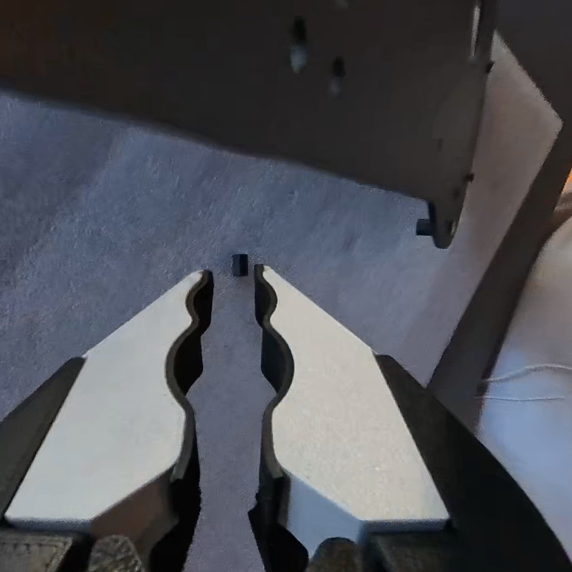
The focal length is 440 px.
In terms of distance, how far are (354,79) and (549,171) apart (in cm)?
19.8

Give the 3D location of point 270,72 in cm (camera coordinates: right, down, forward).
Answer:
(-0.4, -3.9, 8.4)

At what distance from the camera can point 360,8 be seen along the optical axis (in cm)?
10.4

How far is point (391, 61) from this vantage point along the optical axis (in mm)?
120

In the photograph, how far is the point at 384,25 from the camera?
0.114 metres

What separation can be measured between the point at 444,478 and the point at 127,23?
0.270 feet

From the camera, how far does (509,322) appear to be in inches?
9.71

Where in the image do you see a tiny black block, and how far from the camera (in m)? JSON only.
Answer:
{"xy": [239, 264], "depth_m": 0.162}

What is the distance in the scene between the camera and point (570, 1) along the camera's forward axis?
27.1cm

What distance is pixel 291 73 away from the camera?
0.291 feet

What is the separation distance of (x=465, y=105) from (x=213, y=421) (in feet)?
0.498

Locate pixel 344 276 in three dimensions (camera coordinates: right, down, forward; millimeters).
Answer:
(23, -3, 192)

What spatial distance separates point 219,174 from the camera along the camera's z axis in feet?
0.525

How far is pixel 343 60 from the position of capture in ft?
0.335
